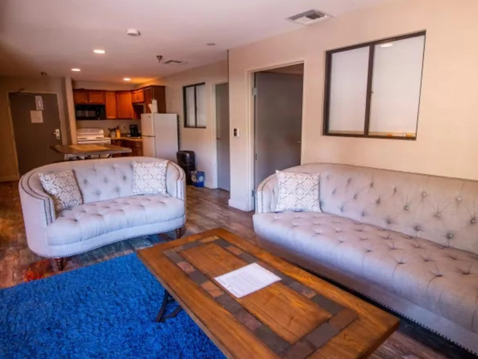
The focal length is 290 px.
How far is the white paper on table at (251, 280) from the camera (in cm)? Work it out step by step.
Edge pixels: (214, 277), (281, 279)
Actual size ≈ 35.7 cm
Size in pixels = √((281 - 214)² + (279 - 277)²) = 67 px
Distance from the camera = focal length · actual size / size in pixels = 290 · 35.7 / 67 = 154.5 cm
